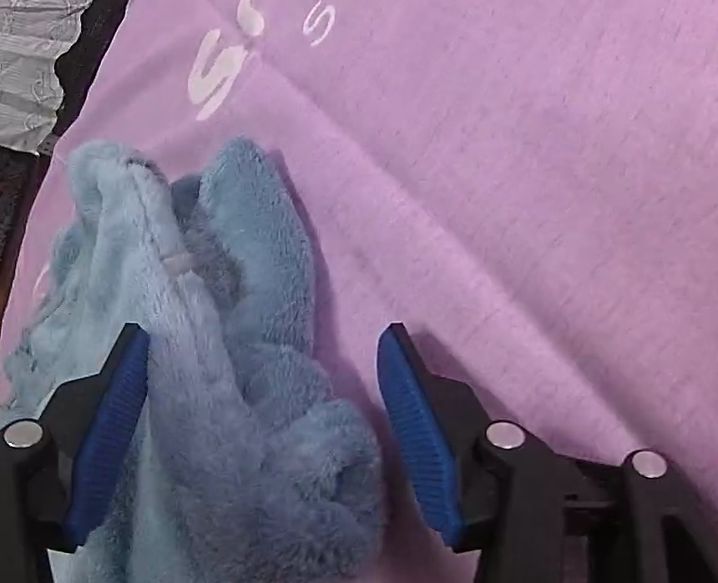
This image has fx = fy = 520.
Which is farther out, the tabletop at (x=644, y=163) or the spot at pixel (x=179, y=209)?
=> spot at pixel (x=179, y=209)
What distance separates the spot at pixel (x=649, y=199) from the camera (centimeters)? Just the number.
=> 9.3
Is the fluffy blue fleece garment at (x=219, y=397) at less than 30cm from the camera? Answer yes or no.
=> Yes
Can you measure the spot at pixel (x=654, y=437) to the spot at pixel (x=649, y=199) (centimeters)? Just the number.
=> 4.7
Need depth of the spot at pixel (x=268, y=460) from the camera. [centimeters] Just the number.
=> 11.6
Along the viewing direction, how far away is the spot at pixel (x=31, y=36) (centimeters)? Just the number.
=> 76.0
